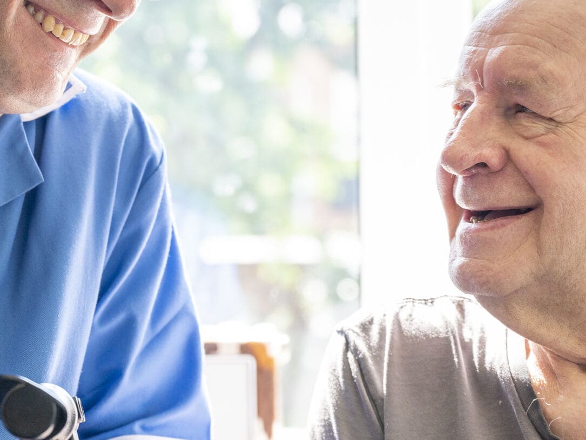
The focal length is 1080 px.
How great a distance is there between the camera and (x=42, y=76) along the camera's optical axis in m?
1.24

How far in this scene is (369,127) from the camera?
2.54 metres

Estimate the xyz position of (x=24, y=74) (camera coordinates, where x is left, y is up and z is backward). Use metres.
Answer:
(0.31, 0.17, -1.23)

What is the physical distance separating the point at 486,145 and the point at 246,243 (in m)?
1.38

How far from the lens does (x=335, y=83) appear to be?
258 cm

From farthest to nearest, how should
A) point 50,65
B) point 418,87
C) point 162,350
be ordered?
1. point 418,87
2. point 162,350
3. point 50,65

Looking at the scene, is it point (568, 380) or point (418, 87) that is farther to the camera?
point (418, 87)

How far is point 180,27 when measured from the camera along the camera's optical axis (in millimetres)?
2541

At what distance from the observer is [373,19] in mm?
2521

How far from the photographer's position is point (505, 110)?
129 centimetres

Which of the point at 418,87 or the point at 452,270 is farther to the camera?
the point at 418,87

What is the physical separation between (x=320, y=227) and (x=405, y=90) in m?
0.38

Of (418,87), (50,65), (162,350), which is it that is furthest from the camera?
(418,87)

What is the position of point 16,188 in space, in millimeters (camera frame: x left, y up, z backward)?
(339, 39, -1314)

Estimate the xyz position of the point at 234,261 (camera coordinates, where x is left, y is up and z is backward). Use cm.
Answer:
(14, -10, -260)

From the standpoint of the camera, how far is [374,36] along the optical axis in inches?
99.4

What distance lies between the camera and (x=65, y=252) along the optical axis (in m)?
1.33

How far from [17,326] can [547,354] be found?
64 centimetres

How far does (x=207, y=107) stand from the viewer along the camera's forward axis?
257 centimetres

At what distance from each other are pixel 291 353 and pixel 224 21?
0.81 metres

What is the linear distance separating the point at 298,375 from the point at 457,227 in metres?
1.37

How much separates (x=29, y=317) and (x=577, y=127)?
2.22 ft
